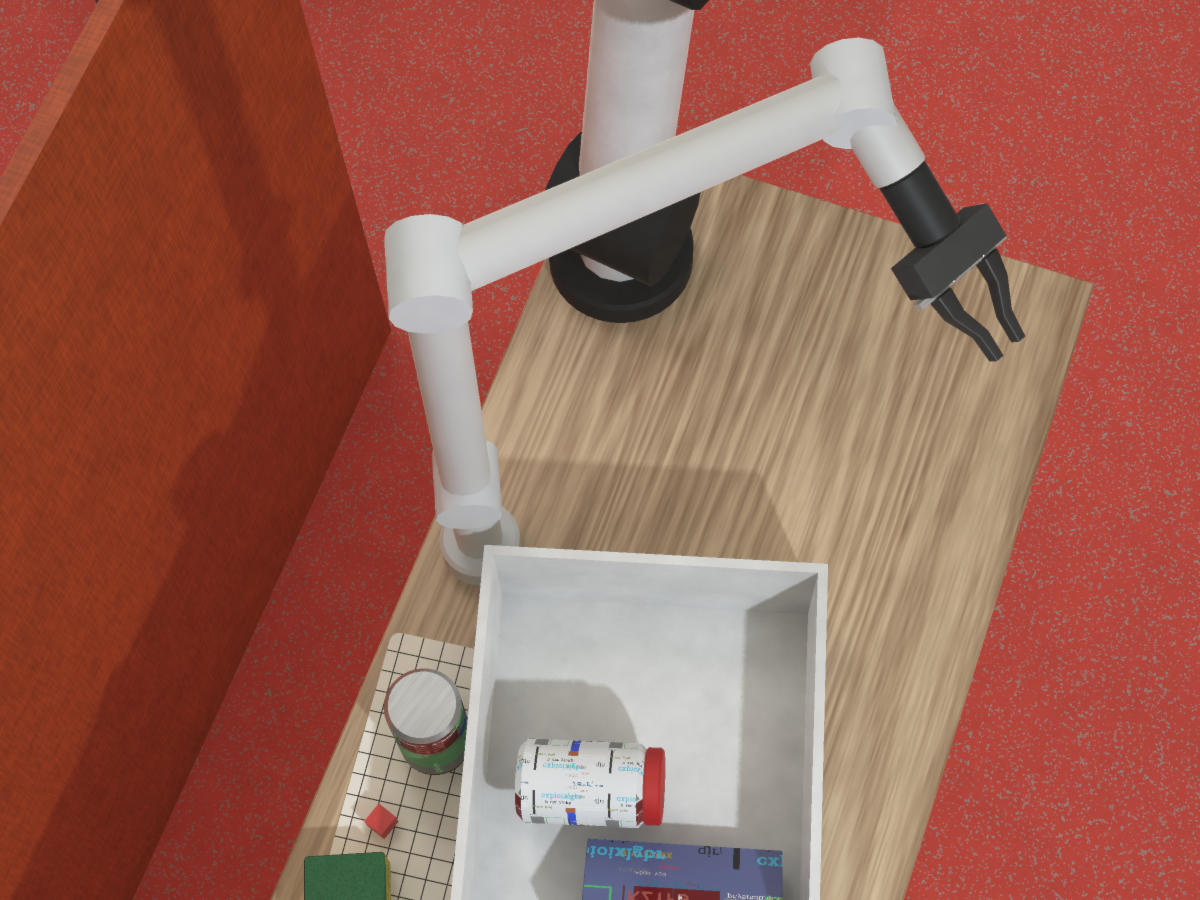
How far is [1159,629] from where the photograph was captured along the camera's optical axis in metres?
2.55

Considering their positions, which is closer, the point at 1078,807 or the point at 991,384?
the point at 991,384

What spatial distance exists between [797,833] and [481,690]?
311 mm

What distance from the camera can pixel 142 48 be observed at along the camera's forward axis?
1.72 metres

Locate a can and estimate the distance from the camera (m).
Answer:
[427, 720], 1.667 m

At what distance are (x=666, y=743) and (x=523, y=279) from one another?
3.692 feet

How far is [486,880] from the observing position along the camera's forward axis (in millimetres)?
1732

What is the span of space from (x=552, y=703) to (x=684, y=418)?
30.9 cm

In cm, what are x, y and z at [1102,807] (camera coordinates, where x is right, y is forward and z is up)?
(62.7, 246.5, -44.6)

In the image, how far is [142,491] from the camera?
2.05 metres

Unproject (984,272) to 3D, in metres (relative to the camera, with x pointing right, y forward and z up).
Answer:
(0.299, 1.536, 0.138)

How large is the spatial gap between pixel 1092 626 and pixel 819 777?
102.1 cm

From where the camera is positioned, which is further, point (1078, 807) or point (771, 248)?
point (1078, 807)

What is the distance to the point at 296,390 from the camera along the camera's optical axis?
7.961 ft

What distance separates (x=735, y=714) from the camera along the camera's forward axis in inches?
70.25

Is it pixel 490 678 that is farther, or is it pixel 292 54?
pixel 292 54

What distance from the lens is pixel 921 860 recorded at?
96.25 inches

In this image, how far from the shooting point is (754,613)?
1820 millimetres
